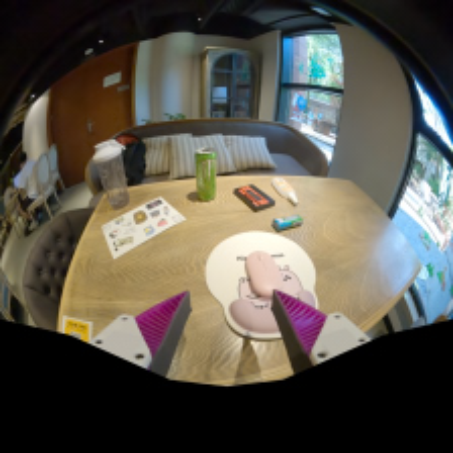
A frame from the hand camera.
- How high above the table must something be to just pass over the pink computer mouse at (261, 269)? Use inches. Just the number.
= 0.8
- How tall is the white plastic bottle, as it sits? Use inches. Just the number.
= 0.8
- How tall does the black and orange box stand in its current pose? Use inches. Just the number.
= 0.6
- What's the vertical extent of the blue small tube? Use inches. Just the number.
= 0.9
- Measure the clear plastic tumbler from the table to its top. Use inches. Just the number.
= 7.9
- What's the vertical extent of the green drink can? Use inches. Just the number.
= 5.8
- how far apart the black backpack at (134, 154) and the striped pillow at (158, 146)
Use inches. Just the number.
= 8.4
